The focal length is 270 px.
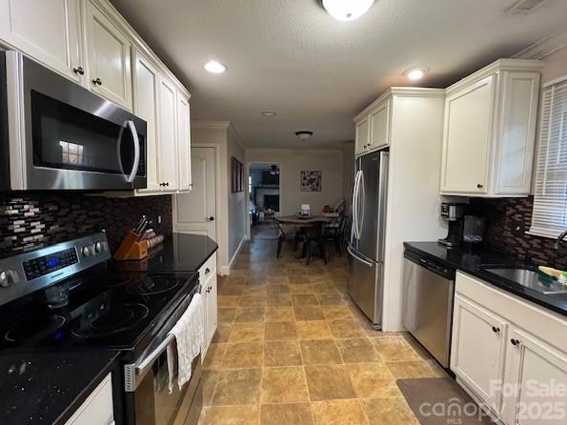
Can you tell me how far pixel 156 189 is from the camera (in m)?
1.83

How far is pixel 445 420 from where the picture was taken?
5.52 ft

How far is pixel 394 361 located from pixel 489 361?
2.45 feet

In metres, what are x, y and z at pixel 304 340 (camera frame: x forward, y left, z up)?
(2.51, -0.20, -1.20)

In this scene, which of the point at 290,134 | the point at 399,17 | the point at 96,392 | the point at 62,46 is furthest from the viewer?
the point at 290,134

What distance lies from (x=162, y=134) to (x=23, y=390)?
1639 millimetres

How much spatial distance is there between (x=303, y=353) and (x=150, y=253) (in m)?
1.52

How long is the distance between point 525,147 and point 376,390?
2058 mm

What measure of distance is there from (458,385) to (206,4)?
296 centimetres

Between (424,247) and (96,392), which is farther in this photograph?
(424,247)

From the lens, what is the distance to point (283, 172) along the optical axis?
727 centimetres

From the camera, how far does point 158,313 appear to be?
1.12 meters

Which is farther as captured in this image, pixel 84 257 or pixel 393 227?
pixel 393 227

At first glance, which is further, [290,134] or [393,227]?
[290,134]

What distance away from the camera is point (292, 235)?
706cm

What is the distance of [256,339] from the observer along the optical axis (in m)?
2.52

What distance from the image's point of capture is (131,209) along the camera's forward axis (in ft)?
6.95

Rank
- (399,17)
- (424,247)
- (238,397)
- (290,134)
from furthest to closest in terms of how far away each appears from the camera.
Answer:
1. (290,134)
2. (424,247)
3. (238,397)
4. (399,17)

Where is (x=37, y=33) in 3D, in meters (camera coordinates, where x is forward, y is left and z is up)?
(0.92, 0.86, 0.63)

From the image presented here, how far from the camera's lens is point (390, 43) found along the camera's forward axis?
175 cm

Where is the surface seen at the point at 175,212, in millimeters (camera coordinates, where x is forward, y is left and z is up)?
(4096, 1664, -3)

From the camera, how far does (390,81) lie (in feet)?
7.86

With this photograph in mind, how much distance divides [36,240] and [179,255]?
88cm
